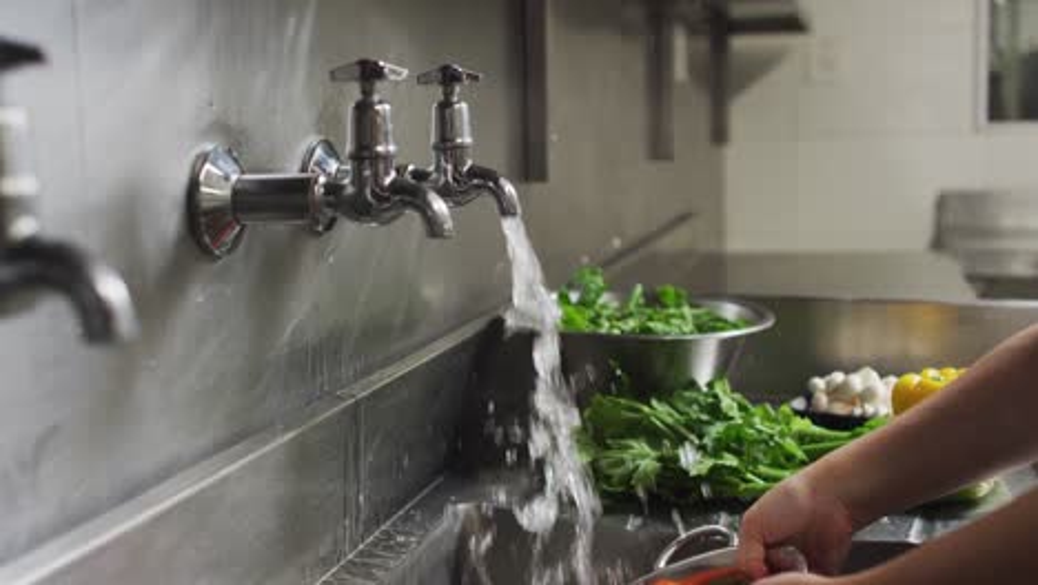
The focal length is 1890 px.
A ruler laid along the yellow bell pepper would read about 0.1 m.
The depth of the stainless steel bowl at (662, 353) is 2.1 m.
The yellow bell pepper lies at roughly 2.2 m from the camera.
